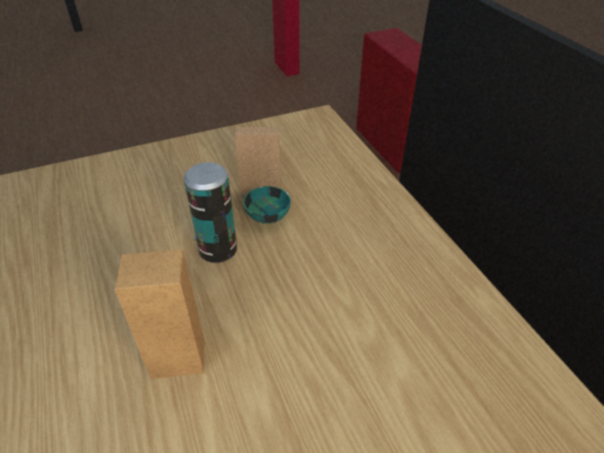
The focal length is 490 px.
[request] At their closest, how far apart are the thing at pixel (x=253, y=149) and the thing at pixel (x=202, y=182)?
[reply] 9.5 cm
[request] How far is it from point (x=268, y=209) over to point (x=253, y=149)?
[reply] 9.1 cm
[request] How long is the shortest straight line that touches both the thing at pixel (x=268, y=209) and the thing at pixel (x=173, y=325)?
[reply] 20.0 cm
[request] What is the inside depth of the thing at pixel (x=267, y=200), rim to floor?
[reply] 1.7 cm
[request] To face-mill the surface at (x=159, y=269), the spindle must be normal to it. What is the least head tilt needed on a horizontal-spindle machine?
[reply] 90°
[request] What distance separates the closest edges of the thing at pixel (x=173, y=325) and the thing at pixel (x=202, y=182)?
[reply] 11.9 cm
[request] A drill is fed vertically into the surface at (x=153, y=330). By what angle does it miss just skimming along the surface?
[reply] 0°
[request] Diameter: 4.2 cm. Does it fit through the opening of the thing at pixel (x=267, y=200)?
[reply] Yes
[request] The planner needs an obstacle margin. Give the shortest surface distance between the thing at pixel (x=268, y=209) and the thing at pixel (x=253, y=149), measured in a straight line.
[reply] 0.5 cm
